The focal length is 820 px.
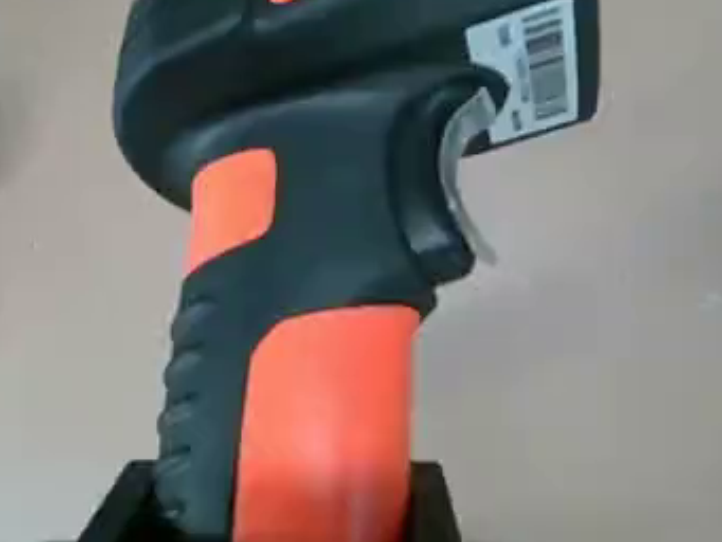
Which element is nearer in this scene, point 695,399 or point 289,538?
point 289,538

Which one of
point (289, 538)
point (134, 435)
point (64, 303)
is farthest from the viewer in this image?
point (64, 303)

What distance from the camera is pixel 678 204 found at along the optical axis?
0.46m

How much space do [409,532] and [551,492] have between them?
402 millimetres

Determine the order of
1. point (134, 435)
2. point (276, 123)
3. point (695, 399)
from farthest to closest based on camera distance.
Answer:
point (134, 435), point (695, 399), point (276, 123)

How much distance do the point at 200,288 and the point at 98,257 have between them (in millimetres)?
625

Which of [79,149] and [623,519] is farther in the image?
[79,149]

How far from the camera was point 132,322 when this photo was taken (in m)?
0.70

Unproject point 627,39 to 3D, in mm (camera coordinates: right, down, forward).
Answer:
(153, -134, 473)

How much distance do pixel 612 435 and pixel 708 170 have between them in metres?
0.16

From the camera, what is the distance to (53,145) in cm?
76.4

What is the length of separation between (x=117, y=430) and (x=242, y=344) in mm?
628

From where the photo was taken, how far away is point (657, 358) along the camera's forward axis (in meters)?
0.47

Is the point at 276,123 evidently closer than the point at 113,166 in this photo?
Yes

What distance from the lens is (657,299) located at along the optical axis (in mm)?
466

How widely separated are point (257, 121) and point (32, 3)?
2.444ft

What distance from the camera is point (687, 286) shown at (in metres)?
0.46

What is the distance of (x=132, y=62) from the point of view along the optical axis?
0.480 ft

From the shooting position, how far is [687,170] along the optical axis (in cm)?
45.6

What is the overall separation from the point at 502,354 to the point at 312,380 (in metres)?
0.40

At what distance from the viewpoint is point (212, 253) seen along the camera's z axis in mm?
141

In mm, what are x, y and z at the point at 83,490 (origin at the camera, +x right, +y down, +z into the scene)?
(-252, 198, 742)

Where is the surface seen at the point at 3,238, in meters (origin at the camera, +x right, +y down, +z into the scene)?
(-0.360, -0.033, 0.810)
